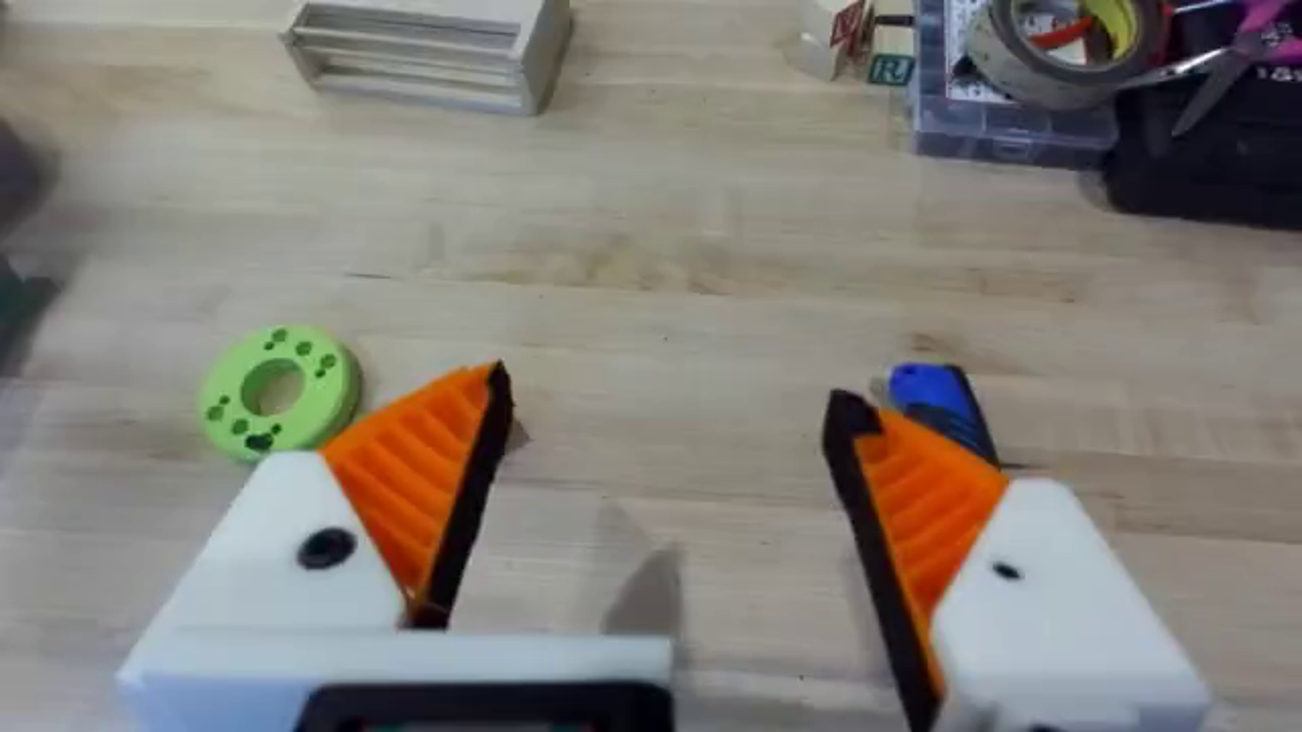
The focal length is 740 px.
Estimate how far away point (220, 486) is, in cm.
43.5
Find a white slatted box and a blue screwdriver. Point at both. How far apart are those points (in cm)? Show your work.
White slatted box: at (426, 41), depth: about 54.5 cm
Blue screwdriver: at (936, 397), depth: about 40.8 cm
Gap in the image plane: about 41.1 cm
Depth gap = 54.5 - 40.8 = 13.7 cm
Distance = sqrt(gap in the image plane^2 + depth gap^2) = sqrt(41.1^2 + 13.7^2) = 43.3 cm
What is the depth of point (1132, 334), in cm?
46.0
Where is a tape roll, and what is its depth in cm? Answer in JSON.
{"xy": [1058, 41], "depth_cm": 51.5}
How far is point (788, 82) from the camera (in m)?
0.564
